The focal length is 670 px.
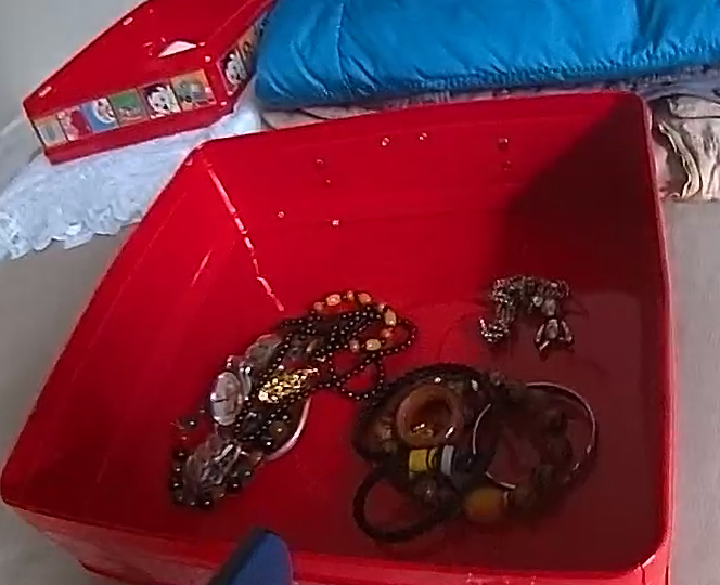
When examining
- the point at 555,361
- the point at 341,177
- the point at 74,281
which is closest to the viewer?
the point at 555,361

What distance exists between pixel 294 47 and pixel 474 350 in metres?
0.237

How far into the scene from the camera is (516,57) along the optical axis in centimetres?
34.7

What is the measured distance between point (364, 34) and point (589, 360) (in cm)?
24.1

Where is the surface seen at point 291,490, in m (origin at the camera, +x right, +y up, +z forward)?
(-0.031, -0.081, 0.271)

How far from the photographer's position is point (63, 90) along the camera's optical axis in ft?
1.805

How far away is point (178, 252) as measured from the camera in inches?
14.24

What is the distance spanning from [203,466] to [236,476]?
0.059 feet

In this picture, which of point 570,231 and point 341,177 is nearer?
point 570,231

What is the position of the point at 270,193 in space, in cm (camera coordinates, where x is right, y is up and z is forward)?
(-5.4, 5.8, 39.1)

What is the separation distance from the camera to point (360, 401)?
0.292 m

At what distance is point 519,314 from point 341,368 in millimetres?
86

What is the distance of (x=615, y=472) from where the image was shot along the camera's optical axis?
0.223 metres

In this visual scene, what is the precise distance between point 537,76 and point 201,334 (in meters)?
0.232

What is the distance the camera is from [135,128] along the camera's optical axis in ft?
1.752

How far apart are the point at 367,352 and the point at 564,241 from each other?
113 millimetres

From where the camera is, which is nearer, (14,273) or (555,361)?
(555,361)

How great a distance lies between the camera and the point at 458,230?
35.2cm

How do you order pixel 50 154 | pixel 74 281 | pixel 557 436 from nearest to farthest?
pixel 557 436 → pixel 74 281 → pixel 50 154

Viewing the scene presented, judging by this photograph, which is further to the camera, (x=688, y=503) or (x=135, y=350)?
(x=135, y=350)

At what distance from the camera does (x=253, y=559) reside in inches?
3.87

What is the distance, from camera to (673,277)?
28.0 centimetres

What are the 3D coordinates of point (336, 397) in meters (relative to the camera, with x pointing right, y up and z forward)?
(-0.011, -0.046, 0.299)
